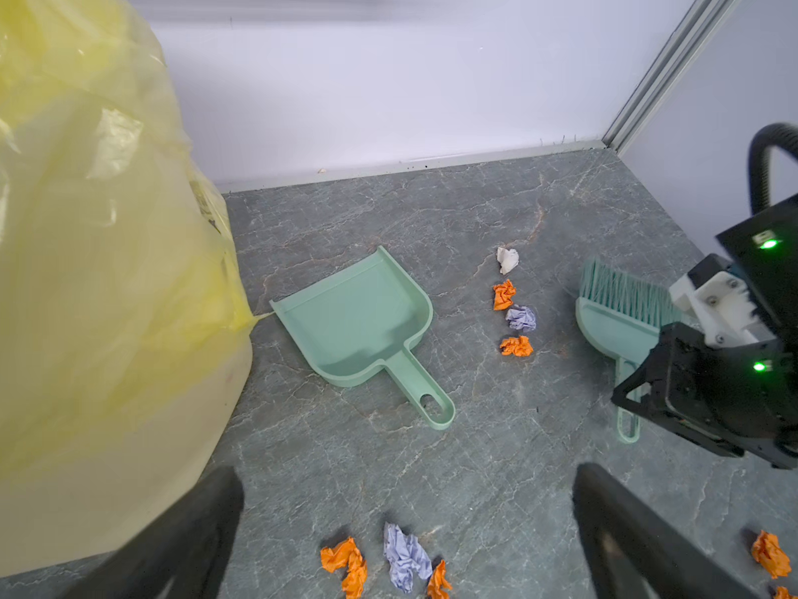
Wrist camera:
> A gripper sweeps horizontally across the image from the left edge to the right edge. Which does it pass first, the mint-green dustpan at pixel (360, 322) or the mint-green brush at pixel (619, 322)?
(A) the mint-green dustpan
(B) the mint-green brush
A
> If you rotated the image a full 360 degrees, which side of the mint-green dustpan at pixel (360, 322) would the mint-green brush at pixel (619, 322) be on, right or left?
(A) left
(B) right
B
